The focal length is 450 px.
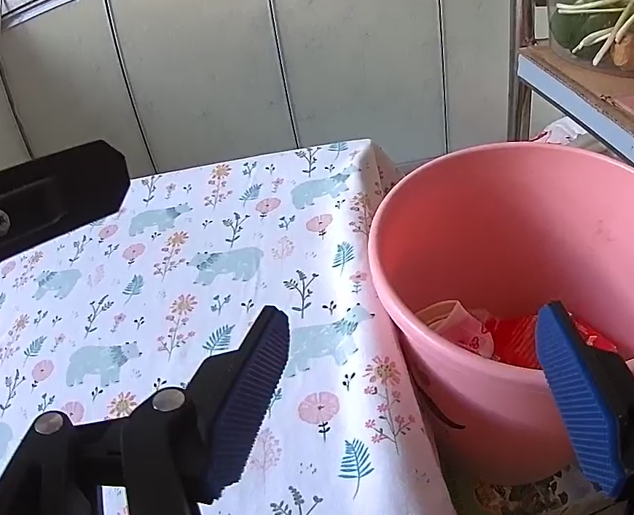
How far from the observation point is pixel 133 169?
3.812 ft

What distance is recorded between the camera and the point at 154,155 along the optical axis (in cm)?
114.1

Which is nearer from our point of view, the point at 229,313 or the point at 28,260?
the point at 229,313

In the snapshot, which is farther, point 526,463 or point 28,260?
point 28,260

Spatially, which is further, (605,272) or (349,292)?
(605,272)

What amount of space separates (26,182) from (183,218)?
1.110 ft

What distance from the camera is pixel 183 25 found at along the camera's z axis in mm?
927

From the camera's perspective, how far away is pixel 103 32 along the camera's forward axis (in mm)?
916

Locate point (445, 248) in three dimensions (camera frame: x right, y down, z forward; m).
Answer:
(0.103, -0.007, 0.353)

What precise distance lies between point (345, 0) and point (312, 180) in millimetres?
716

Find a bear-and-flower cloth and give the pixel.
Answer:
[294, 442]

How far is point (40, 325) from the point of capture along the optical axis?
0.341 metres

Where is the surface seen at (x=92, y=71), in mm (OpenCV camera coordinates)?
(-596, -437, 975)

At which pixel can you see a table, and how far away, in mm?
[47, 296], 367 mm

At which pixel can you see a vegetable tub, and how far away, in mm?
(615, 12), 374 mm

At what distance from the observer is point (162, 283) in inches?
13.99

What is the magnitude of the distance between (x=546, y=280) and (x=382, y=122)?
0.835 metres

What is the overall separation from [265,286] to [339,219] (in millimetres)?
82

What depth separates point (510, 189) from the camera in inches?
13.68

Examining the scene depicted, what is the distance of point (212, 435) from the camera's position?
0.076 metres
